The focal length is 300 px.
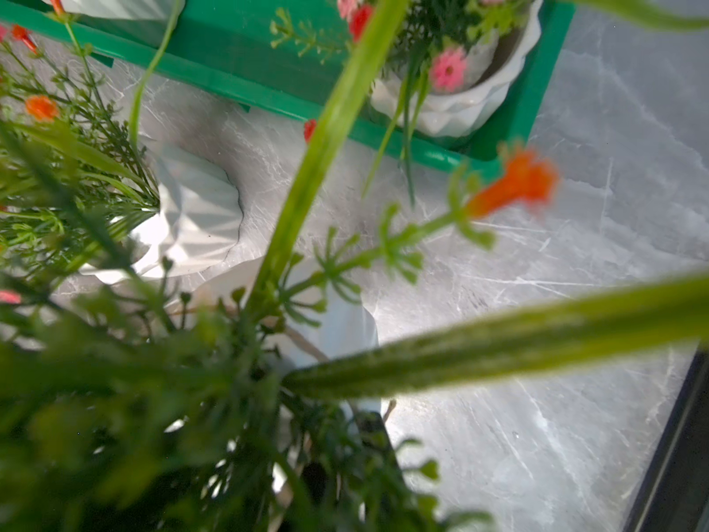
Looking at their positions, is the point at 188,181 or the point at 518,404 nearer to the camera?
the point at 188,181

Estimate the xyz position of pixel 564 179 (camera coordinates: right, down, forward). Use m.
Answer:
(0.154, -0.059, 0.218)

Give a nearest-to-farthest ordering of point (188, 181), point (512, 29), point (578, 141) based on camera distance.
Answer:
point (512, 29), point (188, 181), point (578, 141)

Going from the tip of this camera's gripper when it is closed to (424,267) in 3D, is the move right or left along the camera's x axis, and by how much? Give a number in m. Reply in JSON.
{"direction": "right", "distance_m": 0.056}

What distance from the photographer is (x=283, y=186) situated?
24.5cm

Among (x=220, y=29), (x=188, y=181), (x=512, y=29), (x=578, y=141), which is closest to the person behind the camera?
(x=512, y=29)

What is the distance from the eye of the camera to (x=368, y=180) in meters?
0.234

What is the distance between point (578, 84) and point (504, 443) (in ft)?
0.850

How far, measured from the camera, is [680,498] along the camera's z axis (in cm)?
21.1

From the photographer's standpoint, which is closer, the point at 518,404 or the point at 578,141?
the point at 578,141

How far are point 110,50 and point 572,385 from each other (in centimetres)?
39.1

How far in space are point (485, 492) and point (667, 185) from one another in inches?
10.05

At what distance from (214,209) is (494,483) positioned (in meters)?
0.296

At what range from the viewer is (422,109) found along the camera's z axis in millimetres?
152

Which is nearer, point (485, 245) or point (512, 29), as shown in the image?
point (512, 29)

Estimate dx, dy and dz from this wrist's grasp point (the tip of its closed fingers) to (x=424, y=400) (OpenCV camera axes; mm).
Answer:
(58, 54, 151)

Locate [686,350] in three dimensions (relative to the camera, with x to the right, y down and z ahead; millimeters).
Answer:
(242, 57, 219)

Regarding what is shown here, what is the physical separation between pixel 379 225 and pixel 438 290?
0.220ft

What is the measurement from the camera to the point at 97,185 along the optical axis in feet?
0.526

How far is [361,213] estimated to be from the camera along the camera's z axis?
0.239m

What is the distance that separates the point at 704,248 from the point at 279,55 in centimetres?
34.0

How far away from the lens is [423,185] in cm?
23.1

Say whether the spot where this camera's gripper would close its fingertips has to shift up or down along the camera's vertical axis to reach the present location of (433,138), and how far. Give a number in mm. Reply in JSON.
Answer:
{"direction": "up", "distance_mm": 119}

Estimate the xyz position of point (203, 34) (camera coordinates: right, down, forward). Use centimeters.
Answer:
(-12.3, -17.6, 23.8)

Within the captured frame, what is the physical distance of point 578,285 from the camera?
224mm

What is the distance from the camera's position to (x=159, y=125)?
9.95 inches

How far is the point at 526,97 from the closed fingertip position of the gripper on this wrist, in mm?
175
